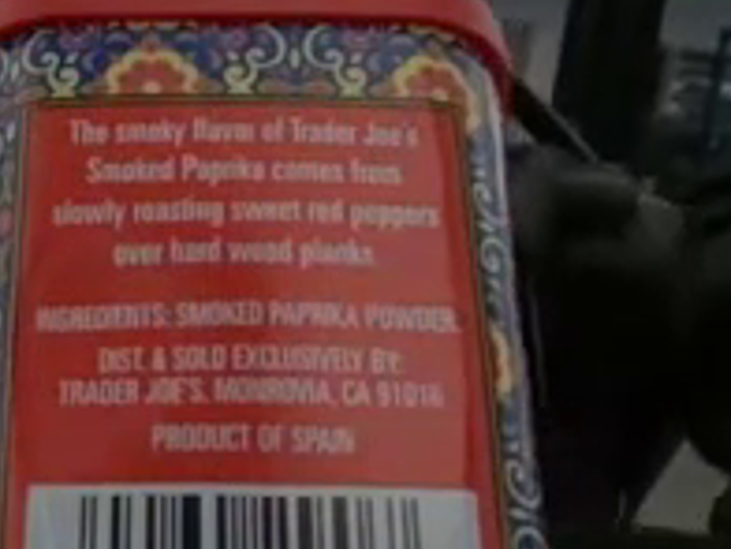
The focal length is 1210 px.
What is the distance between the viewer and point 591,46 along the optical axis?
0.59 m

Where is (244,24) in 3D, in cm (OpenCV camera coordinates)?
(-1.0, -2.0, 9.9)

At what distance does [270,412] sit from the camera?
8.4cm

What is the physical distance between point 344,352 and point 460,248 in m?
0.01

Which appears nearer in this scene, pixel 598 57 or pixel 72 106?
pixel 72 106

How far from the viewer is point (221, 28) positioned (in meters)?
0.10

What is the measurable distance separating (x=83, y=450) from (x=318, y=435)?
0.02 m

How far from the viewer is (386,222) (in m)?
0.09

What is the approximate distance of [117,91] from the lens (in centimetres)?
9.5

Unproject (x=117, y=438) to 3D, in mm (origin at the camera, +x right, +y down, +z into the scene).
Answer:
(-17, 11, 81)

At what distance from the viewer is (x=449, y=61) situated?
10.2cm

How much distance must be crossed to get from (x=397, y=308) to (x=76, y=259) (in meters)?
0.02

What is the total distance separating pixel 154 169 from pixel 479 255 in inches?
1.00

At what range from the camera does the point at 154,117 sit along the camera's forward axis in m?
0.09

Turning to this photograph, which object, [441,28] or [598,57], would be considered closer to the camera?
[441,28]

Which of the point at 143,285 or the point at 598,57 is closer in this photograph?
the point at 143,285

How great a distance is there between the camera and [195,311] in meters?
0.09

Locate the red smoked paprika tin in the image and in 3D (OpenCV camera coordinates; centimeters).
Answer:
[240, 472], at (-0.9, 1.3, 8.2)
